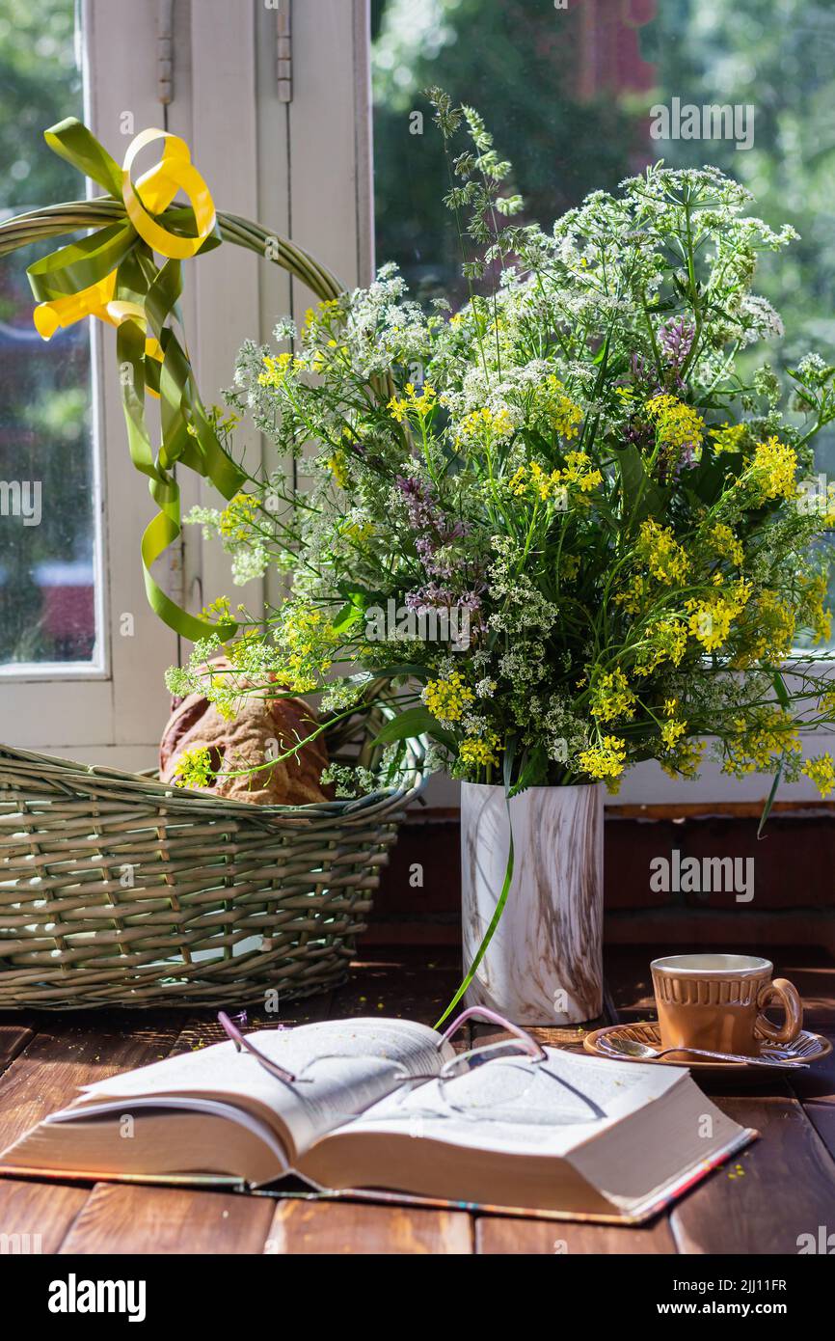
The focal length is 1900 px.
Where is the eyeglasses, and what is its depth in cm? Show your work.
Location: (411, 1079)
Opposite edges: (239, 1052), (547, 1054)
Size in the image = √((547 - 239)² + (1054 - 1052)²) = 308 px
Physical size ≈ 14.4 cm
Depth = focal length · physical size / size in the image = 1900 · 14.4 / 308 = 88.8 cm
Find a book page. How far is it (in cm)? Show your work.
Location: (302, 1052)
Opposite edges: (85, 1097), (449, 1054)
Size in the image = √((449 - 85)² + (1097 - 1054)²) = 367 px
Physical size ≈ 16.9 cm
Depth = focal length · physical size / size in the image = 1900 · 16.9 / 367 = 87.5 cm
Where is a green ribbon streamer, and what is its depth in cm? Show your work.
Location: (144, 368)
Opposite edges: (79, 123), (220, 637)
Size in the image = √((220 - 79)² + (637 - 123)²) = 533 px
Physical size ≈ 29.4 cm
Depth = focal length · physical size / size in the image = 1900 · 29.4 / 533 = 104.8 cm
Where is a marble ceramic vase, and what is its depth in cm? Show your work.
Location: (536, 903)
Opposite edges: (528, 790), (542, 1024)
Size in the image = √((542 - 528)² + (1024 - 790)²) = 234 px
Physical size ≈ 12.5 cm
Depth = focal length · physical size / size in the image = 1900 · 12.5 / 234 = 101.5 cm
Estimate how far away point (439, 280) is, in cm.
131.7
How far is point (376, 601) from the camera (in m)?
1.006
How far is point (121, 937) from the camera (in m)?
1.022
